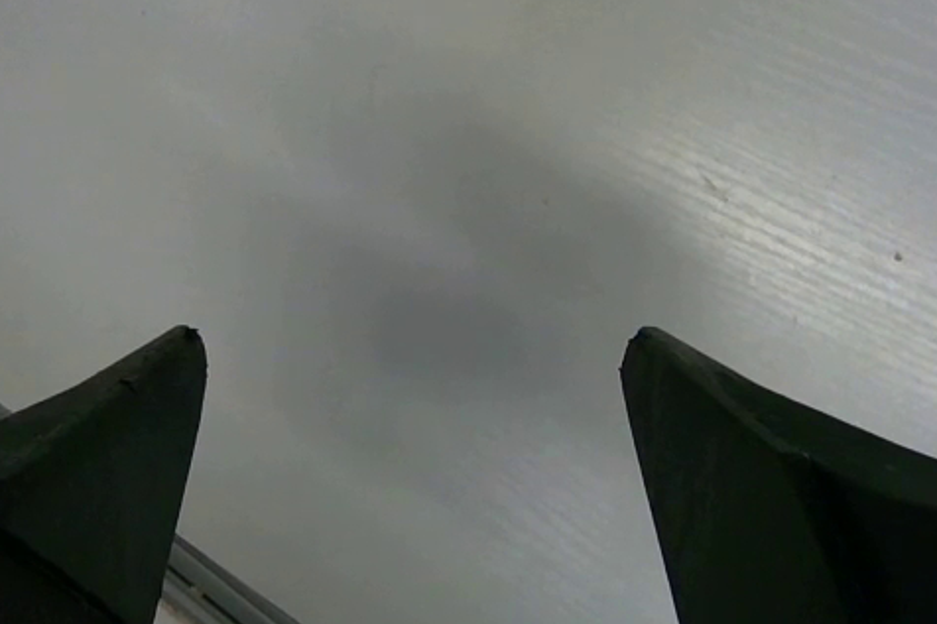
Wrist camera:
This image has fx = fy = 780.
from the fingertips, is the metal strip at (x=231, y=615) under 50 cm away Yes
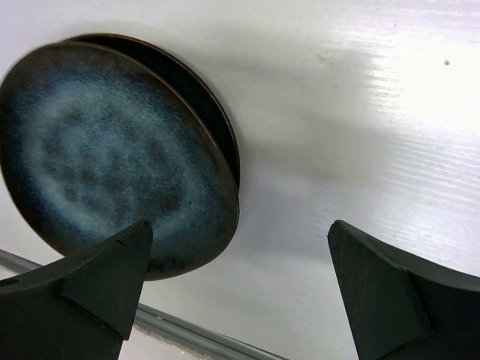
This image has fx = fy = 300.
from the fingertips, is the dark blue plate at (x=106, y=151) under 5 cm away No
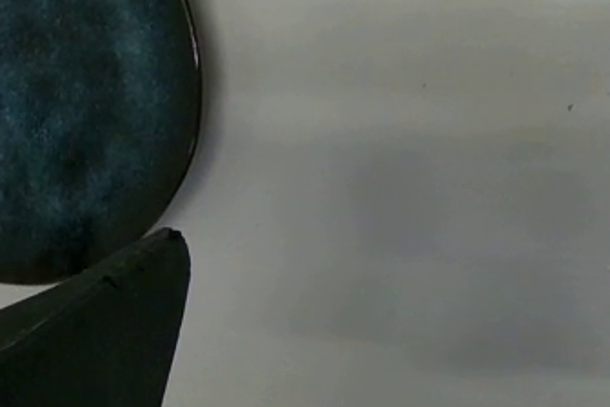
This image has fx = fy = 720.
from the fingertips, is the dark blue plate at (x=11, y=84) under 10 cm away No
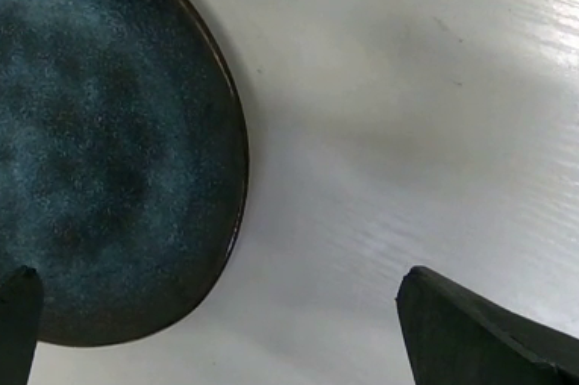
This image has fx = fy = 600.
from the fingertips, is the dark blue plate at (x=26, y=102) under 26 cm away Yes
